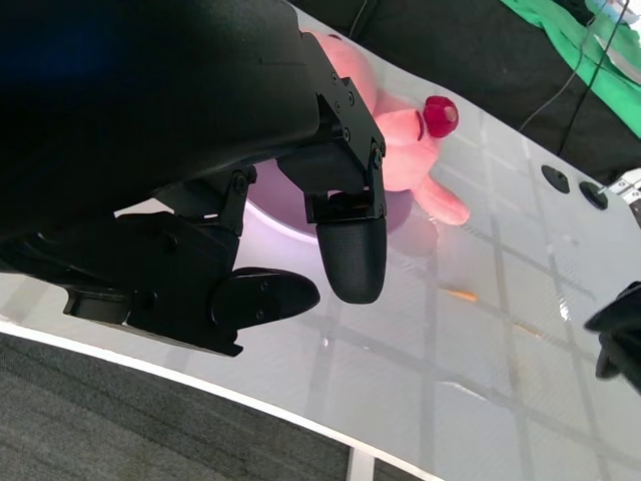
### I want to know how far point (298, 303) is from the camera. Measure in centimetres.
12.7

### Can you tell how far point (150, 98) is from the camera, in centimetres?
6.1

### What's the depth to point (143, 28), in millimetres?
60

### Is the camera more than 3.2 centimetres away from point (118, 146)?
yes

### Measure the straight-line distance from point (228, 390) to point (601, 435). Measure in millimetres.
341

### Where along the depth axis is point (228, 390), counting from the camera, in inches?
9.3

